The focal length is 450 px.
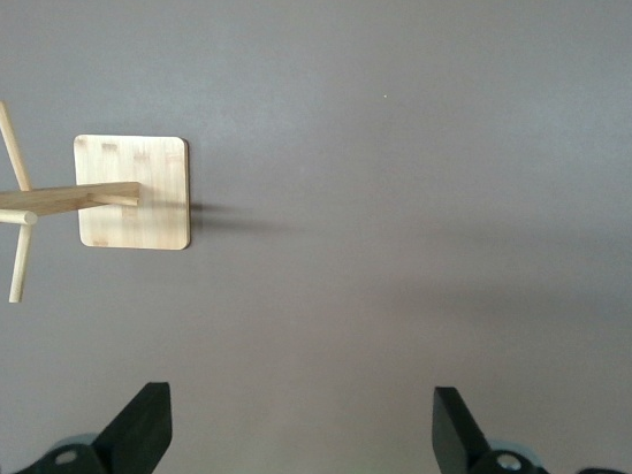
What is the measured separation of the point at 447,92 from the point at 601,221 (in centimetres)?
28.2

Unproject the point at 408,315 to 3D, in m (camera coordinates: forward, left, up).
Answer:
(0.653, -0.136, -0.116)

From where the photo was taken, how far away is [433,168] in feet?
2.022

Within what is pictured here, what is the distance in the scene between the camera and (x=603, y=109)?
58.5 centimetres

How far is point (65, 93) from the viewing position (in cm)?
64.1

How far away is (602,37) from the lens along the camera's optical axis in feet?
1.873

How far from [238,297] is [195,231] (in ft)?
0.381

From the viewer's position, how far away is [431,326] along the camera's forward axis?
0.653m

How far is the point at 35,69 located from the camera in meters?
0.639

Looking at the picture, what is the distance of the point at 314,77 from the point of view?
0.609 meters

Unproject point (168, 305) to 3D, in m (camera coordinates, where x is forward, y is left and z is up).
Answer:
(0.680, 0.223, -0.104)

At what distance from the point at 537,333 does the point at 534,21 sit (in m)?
0.431

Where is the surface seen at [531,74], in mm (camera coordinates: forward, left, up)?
(586, -287, 218)

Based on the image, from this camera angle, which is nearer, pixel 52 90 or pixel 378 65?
pixel 378 65

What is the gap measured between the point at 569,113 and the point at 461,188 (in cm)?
17.3

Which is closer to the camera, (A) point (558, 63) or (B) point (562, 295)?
(A) point (558, 63)

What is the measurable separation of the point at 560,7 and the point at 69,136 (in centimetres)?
69.4

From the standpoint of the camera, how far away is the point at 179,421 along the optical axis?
0.712m

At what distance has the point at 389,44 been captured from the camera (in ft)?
1.950

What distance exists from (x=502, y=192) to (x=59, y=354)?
716mm
